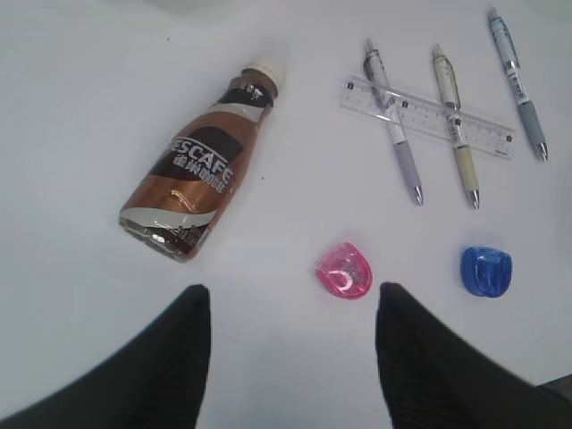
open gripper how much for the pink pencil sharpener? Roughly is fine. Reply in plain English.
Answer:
The width of the pink pencil sharpener is 4 cm.
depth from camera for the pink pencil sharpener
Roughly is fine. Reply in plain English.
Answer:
Seen from the camera, the pink pencil sharpener lies at a depth of 34 cm.
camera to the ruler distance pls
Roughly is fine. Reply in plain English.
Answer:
The estimated depth of the ruler from the camera is 38 cm.
